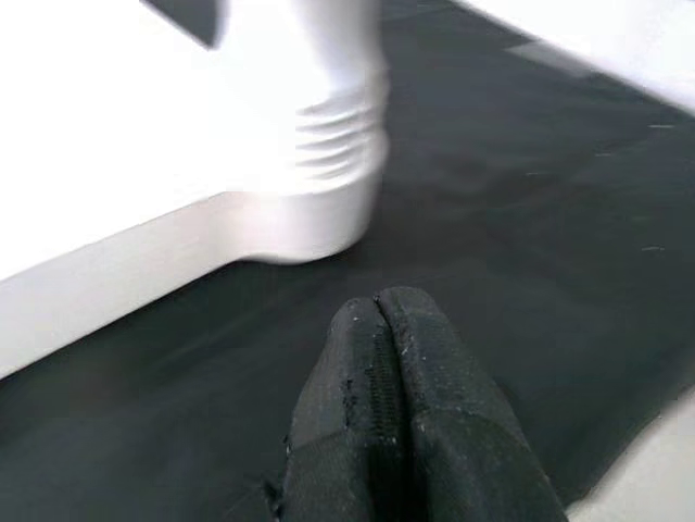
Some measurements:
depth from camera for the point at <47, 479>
153mm
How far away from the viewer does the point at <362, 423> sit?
60mm
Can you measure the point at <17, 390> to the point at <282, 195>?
129mm
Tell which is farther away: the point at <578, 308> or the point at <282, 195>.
the point at <578, 308>
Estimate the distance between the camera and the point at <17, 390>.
173mm
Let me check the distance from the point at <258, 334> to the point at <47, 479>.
88mm
